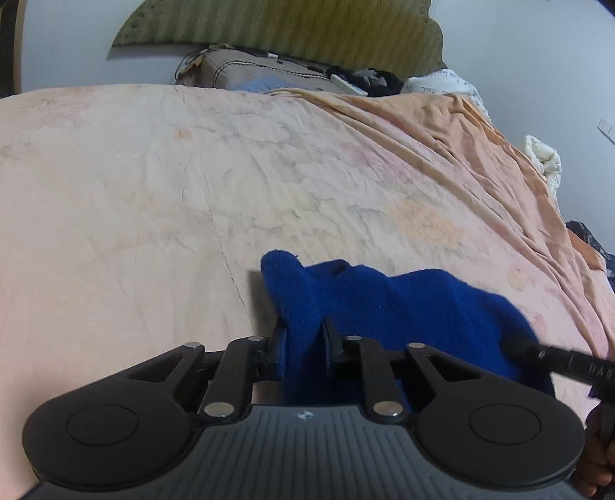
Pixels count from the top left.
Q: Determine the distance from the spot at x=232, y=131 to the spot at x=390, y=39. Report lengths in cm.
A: ~146.0 centimeters
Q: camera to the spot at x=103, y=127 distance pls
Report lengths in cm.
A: ~26.0 centimeters
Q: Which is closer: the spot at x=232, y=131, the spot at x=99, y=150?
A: The spot at x=99, y=150
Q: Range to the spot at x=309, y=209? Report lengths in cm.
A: ~26.6 centimeters
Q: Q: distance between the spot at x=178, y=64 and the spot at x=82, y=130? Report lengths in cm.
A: ~98.7 centimeters
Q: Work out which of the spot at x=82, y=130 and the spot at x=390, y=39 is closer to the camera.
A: The spot at x=82, y=130
